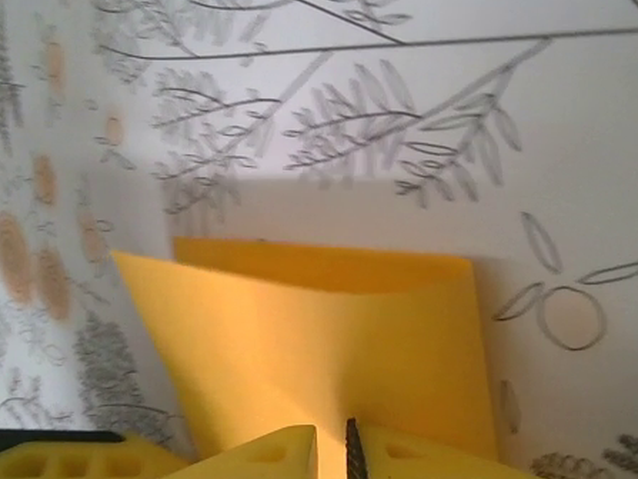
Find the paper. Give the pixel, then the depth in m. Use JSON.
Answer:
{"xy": [326, 322], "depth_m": 0.098}

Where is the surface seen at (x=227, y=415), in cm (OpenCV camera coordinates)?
(-2.3, 4.4, 13.9)

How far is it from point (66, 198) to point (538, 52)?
16.4 centimetres

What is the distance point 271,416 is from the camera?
0.397 ft

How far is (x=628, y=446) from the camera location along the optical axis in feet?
0.248

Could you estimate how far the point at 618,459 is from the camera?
0.077 metres

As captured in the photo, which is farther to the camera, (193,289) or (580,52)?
(193,289)

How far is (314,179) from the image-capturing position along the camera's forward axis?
109 mm

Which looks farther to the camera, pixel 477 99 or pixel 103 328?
pixel 103 328

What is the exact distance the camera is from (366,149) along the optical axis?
99mm

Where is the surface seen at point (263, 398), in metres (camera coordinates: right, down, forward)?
(-0.012, 0.034, 0.121)

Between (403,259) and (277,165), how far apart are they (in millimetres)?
35

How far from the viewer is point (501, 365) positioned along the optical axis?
8.7cm

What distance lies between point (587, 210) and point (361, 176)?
0.039m

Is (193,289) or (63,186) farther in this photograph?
(63,186)

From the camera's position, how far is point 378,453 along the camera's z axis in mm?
77

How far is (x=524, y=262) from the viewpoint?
82 mm
